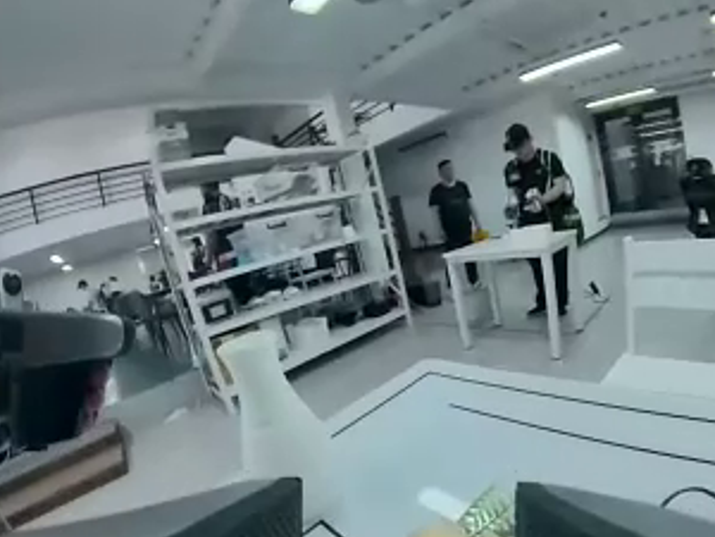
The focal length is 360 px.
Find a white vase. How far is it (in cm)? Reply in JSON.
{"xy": [284, 440], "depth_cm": 33.4}
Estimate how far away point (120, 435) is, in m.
2.14
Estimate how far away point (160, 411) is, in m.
2.64
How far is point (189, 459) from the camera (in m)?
2.01
